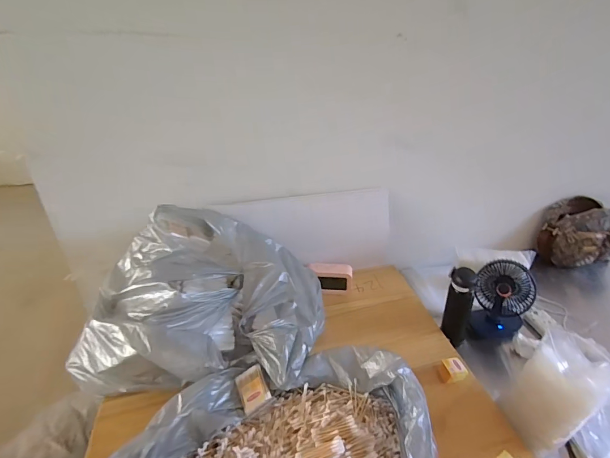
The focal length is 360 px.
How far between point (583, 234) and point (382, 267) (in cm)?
73.6

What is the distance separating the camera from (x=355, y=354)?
70.8cm

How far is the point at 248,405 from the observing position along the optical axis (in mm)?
679

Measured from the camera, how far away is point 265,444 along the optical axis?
61.6 centimetres

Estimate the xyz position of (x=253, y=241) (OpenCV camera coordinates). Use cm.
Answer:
(-12.2, 3.2, 90.5)

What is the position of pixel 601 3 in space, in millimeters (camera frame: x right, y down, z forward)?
(991, -755, 1112)

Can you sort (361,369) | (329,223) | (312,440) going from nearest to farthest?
(312,440) → (361,369) → (329,223)

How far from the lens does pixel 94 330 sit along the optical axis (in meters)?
0.738

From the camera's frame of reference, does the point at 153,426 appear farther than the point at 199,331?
No

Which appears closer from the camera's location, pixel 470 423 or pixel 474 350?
pixel 470 423

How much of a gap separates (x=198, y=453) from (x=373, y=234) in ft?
2.411

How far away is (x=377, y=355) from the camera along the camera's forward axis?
688mm

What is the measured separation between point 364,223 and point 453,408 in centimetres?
57.2

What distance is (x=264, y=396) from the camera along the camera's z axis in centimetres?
67.3

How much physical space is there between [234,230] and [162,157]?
0.284 meters

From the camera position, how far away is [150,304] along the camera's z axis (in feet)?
2.489

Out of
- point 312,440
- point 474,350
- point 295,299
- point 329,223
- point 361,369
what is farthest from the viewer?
point 329,223

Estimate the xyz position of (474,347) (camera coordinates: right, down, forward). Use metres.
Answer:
(0.472, 0.328, 0.960)

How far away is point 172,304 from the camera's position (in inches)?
29.02

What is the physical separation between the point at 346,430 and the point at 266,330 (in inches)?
9.26

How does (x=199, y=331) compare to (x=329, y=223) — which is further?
(x=329, y=223)

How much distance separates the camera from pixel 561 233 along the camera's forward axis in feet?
3.973

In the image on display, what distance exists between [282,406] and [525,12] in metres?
1.647
